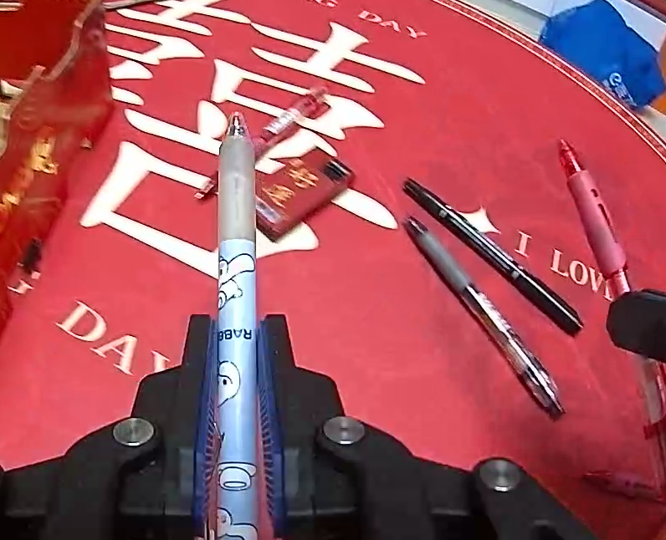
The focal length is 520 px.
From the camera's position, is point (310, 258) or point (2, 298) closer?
point (2, 298)

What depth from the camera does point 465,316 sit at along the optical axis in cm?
26.9

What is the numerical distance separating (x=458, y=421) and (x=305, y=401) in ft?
0.526

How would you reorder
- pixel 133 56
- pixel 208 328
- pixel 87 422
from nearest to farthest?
1. pixel 208 328
2. pixel 87 422
3. pixel 133 56

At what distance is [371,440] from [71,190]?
0.820ft

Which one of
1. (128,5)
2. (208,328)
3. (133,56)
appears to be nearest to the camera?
(208,328)

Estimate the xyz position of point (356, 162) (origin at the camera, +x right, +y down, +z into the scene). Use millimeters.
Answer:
(16, -67, 321)

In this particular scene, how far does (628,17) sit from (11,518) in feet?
5.872

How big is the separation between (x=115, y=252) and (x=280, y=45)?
237 mm

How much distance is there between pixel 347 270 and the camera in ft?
0.891

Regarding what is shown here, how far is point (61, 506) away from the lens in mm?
60

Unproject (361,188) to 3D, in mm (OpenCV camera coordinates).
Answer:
(18, -49, 309)

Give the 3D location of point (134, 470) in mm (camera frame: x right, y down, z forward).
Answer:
(-30, 33, 74)

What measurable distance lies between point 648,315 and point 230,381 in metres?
0.130

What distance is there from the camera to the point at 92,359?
0.697ft

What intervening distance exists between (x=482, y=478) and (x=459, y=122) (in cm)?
33.6

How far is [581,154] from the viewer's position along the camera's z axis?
1.260ft

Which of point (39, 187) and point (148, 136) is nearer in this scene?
point (39, 187)

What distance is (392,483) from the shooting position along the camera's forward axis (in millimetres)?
73

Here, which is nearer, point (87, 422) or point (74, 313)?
point (87, 422)

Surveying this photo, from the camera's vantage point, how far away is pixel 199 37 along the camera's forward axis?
378 mm

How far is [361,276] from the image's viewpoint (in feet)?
0.889

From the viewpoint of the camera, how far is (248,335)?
12.0cm
